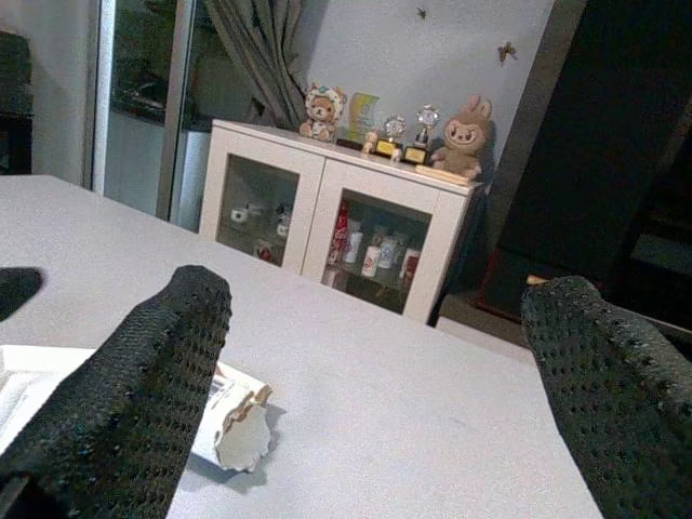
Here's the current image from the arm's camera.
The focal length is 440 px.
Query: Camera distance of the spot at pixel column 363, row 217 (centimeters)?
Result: Approximately 113.7 cm.
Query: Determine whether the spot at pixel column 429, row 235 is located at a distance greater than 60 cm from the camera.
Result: Yes
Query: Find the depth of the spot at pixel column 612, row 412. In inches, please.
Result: Maybe 2.8 in.
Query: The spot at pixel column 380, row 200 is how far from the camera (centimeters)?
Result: It's roughly 107.5 cm from the lens.
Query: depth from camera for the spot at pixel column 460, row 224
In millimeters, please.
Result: I'd say 1000 mm.
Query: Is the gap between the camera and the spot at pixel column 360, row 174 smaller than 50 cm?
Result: No
